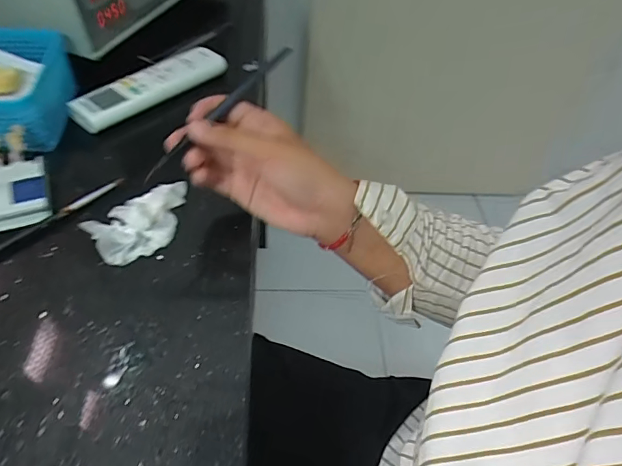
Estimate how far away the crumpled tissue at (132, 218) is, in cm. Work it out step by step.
Opposite edges: (85, 232), (187, 183)
Real size parallel to the image plane: about 8.8 cm
Size in pixels = sqrt((187 - 85)^2 + (232 - 183)^2) = 113 px
Focal length: about 450 px
Depth = focal length * real size / size in pixels = 450 * 8.8 / 113 = 35.0 cm
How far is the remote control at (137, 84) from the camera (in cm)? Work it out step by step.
Opposite edges: (75, 122), (220, 54)
Real size parallel to the image plane: about 17.6 cm
Size in pixels = sqrt((220 - 75)^2 + (122 - 54)^2) = 160 px
Depth = focal length * real size / size in pixels = 450 * 17.6 / 160 = 49.5 cm
